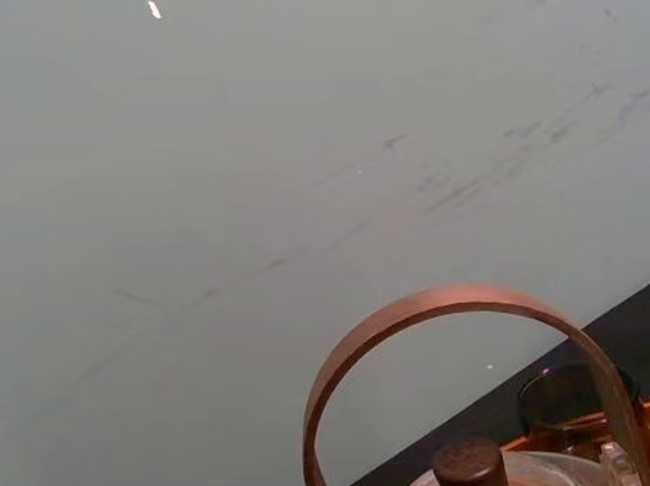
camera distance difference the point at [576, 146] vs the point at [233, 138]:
8.3 centimeters
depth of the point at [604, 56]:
48.2 centimeters
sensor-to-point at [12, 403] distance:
40.2 centimeters
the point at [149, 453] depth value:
43.8 centimeters
